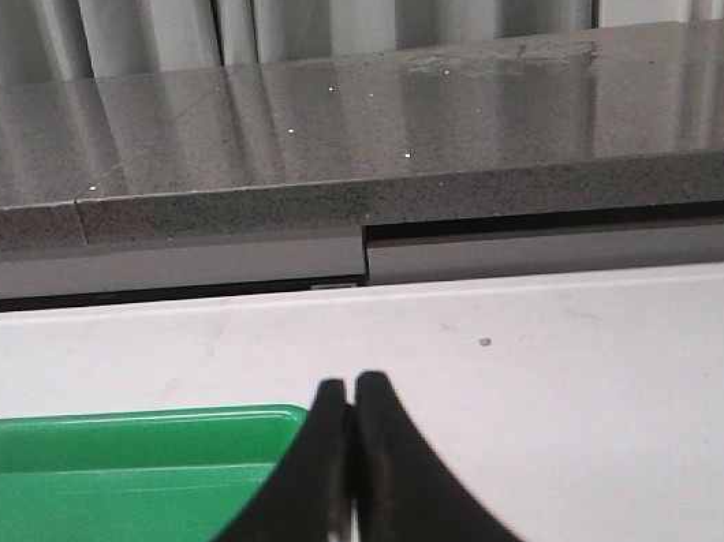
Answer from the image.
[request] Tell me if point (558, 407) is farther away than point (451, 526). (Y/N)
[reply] Y
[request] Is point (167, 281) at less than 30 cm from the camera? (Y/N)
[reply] N
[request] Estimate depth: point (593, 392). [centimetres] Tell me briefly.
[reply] The depth of point (593, 392) is 42.2 cm.
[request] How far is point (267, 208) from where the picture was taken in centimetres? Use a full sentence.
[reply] From the look of it, point (267, 208) is 52.7 cm from the camera.
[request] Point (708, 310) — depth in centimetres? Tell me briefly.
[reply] In camera coordinates, point (708, 310) has a depth of 49.1 cm.
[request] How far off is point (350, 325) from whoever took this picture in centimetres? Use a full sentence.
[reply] From the look of it, point (350, 325) is 51.4 cm from the camera.
